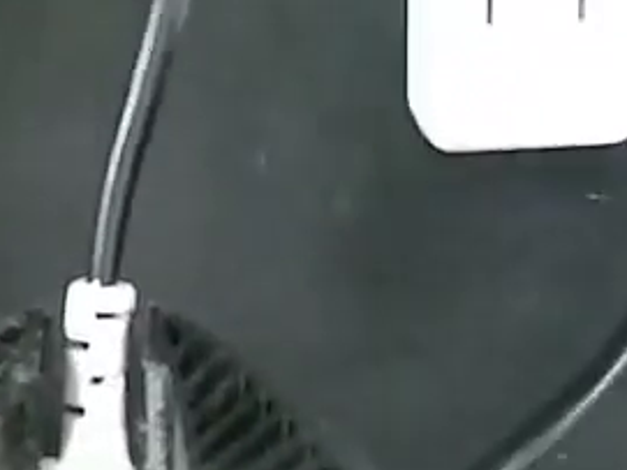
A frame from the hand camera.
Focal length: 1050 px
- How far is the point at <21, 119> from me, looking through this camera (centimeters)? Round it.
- 17cm
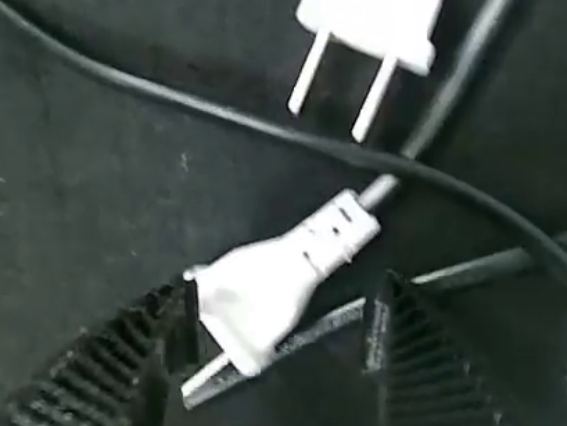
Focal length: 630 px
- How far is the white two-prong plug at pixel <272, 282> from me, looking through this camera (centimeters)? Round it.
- 13cm
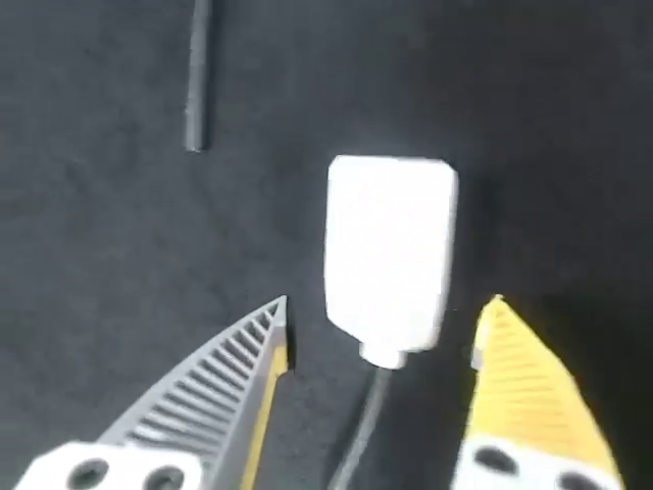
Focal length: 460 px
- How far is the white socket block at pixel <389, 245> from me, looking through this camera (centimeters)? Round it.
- 11cm
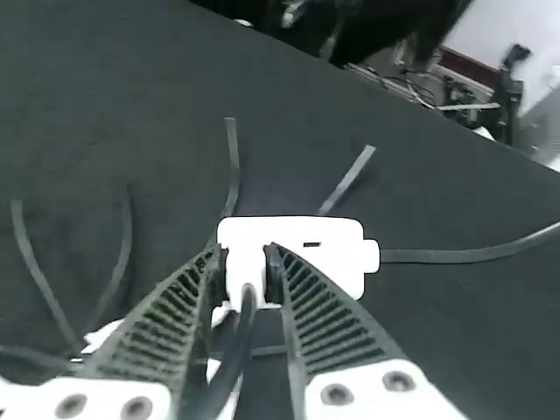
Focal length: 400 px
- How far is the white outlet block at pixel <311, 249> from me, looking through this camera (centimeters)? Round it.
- 14cm
